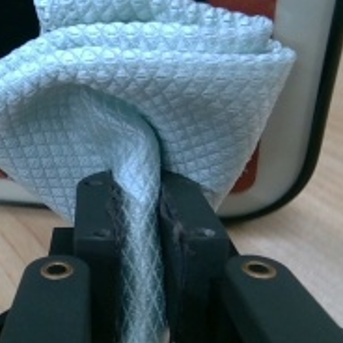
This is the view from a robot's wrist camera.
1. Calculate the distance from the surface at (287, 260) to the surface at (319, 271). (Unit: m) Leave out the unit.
0.009
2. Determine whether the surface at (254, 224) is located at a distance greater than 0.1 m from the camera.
yes
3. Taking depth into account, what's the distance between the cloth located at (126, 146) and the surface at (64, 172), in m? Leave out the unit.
0.017
